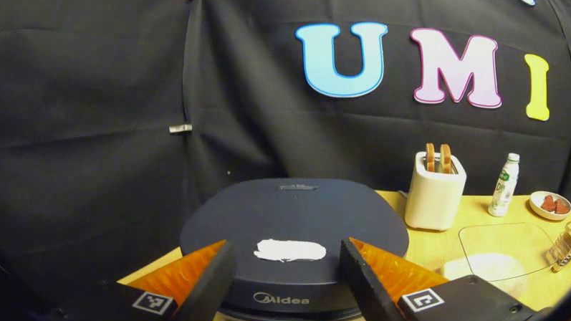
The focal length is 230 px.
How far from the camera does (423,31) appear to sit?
586mm

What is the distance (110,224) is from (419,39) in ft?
4.53

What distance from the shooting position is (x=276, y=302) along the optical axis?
0.14 m

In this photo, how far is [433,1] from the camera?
0.52 meters

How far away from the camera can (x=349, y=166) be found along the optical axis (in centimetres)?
84.3

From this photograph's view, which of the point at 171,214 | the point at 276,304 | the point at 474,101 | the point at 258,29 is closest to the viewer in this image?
the point at 276,304

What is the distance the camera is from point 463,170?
44.4cm

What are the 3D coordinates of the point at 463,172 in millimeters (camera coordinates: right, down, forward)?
(428, 42, 430)

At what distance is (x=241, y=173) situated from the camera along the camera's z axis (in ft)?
3.28

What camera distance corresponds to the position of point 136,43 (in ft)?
2.09

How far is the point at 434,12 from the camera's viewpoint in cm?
53.7

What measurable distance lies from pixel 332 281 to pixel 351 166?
0.74 meters

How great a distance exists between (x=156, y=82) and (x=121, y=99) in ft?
0.59

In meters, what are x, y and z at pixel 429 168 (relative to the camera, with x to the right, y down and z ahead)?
(0.352, 0.027, 0.484)

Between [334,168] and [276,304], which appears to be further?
[334,168]

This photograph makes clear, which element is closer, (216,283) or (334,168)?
(216,283)

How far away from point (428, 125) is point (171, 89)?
1.03m

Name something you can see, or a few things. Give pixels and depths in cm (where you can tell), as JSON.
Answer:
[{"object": "small bottle", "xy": [503, 185]}, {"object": "white toaster", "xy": [434, 198], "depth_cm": 45.8}, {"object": "wire chopstick holder", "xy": [567, 241]}, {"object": "rice cooker", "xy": [294, 228]}, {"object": "plate", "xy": [549, 206]}]
